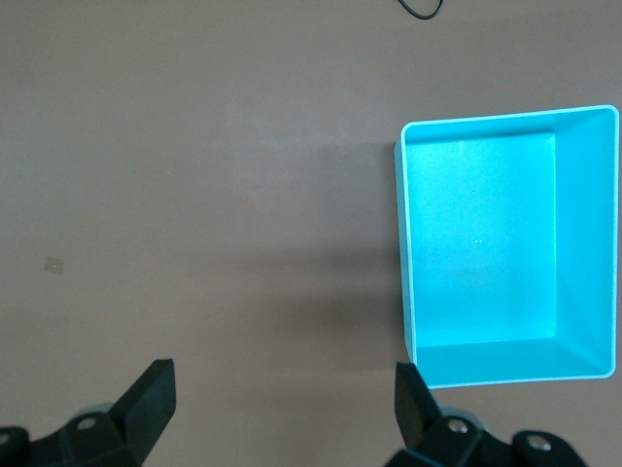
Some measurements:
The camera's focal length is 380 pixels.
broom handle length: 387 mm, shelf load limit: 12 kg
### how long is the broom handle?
the broom handle is 387 mm long.

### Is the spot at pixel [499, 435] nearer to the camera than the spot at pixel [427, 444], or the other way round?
the spot at pixel [427, 444]

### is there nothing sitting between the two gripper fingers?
yes, nothing there

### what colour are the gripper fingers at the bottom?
they're black

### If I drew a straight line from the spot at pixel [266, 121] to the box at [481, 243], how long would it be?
35.0 cm

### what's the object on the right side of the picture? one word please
bin

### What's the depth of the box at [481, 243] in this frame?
53.4 cm

